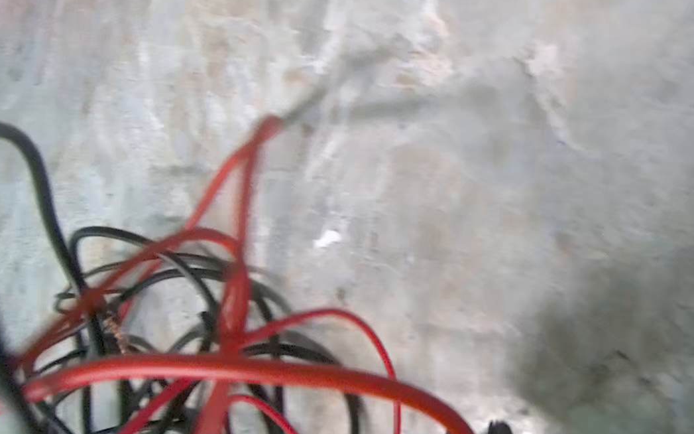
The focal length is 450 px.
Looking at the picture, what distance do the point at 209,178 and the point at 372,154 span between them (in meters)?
0.078

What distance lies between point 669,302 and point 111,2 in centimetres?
24.4

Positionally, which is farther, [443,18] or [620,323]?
[443,18]

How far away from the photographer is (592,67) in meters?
0.086

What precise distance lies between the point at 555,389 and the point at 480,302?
2.6 centimetres

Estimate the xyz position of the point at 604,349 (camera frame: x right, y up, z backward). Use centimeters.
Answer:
(5.6, -2.8, -8.8)

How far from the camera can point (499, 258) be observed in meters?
0.105

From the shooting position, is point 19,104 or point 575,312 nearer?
point 575,312

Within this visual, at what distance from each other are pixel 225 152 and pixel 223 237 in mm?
29

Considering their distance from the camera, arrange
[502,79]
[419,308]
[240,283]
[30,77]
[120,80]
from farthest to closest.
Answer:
[30,77]
[120,80]
[240,283]
[419,308]
[502,79]

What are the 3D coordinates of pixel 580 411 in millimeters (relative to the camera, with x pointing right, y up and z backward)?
(53, -42, -93)

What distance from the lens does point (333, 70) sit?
0.459 feet

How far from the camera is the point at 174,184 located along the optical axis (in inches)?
7.96

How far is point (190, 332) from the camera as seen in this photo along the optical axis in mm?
198

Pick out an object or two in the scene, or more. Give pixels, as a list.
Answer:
- thick red cable [237, 370]

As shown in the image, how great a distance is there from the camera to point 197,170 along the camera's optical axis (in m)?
0.191

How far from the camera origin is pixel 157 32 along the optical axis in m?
0.205

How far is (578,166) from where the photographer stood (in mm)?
89
